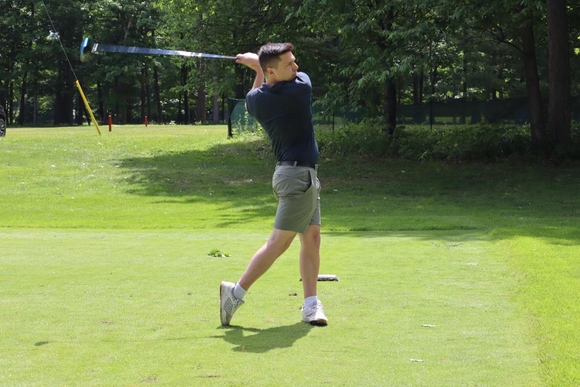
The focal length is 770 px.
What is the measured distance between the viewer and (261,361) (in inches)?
175

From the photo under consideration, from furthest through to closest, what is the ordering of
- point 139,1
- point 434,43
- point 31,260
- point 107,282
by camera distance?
point 139,1 → point 434,43 → point 31,260 → point 107,282

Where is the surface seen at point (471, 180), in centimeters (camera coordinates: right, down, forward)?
(510, -37, 2175)

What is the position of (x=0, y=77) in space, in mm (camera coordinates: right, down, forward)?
(-24829, -9937, 66438)

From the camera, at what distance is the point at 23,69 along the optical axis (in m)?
65.9

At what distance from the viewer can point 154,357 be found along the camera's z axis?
4465mm

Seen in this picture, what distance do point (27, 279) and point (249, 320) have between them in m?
2.73

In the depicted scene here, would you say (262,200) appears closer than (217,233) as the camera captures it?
No

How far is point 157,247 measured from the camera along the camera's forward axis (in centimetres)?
982

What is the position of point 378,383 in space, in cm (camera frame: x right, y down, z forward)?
(45, 96, 393)

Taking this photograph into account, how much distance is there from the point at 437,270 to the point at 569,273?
47.5 inches

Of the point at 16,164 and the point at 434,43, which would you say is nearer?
the point at 434,43

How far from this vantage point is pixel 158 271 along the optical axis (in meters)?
7.68

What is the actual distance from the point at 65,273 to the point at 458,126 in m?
21.7

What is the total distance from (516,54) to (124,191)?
74.3ft

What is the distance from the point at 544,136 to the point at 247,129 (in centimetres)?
1502

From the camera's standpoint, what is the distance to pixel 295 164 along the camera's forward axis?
5570 millimetres

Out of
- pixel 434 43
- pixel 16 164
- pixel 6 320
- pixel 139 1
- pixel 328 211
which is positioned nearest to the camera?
pixel 6 320

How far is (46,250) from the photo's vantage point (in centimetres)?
961

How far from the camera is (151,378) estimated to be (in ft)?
13.3

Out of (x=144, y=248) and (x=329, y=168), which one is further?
(x=329, y=168)

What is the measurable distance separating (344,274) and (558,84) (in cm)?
1610

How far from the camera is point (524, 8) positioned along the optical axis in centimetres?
1942
